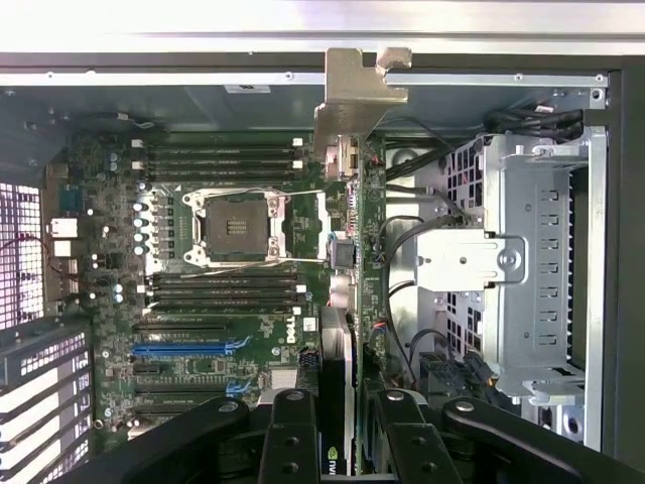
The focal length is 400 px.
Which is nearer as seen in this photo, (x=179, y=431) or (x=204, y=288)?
(x=179, y=431)

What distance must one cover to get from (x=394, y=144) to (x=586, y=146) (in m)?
0.177

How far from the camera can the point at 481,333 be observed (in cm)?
31.5

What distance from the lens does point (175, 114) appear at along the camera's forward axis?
1.093ft

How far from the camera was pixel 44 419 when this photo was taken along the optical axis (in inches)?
12.45

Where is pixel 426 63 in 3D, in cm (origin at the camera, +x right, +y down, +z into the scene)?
(6.2, -10.8, 23.2)

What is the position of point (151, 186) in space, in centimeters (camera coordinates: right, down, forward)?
(-16.2, -5.8, 37.6)

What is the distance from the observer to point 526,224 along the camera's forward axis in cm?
30.7

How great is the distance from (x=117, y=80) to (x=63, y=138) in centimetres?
13.9

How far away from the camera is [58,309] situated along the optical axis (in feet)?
1.166

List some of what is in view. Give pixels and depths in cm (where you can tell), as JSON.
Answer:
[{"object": "drive cage", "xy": [535, 263], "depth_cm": 30.8}, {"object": "gpu", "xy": [355, 212]}, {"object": "motherboard", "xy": [232, 233], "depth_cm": 37.9}]

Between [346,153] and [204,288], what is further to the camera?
[204,288]

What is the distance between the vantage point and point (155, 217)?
377 mm

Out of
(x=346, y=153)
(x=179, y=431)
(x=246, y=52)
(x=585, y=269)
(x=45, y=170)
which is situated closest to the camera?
(x=179, y=431)

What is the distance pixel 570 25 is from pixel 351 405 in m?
0.455

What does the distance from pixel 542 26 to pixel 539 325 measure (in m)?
0.304

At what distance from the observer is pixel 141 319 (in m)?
0.382

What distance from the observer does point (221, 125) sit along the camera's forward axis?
14.38 inches
